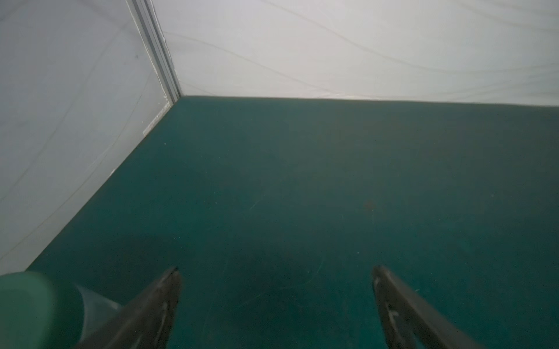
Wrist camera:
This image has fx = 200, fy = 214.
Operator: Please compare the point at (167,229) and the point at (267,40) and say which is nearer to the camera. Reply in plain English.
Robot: In this photo, of the point at (167,229) and the point at (267,40), the one closer to the camera is the point at (167,229).
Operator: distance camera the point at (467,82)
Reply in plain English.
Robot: The estimated depth of the point at (467,82) from the camera is 43.1 cm.
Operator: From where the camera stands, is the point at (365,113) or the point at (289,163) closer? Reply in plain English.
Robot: Depth-wise, of the point at (365,113) and the point at (289,163), the nearer is the point at (289,163).
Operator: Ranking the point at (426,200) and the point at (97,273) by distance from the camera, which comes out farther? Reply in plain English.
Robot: Looking at the point at (426,200) and the point at (97,273), the one further back is the point at (426,200).
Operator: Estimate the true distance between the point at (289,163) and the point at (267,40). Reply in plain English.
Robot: Taking depth into account, the point at (289,163) and the point at (267,40) are 27.2 cm apart.
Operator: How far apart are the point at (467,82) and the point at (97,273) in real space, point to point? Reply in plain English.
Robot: Taking depth into account, the point at (467,82) and the point at (97,273) are 72.0 cm apart.
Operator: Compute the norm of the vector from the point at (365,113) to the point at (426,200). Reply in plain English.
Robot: The straight-line distance between the point at (365,113) and the point at (426,200) is 22.0 cm.
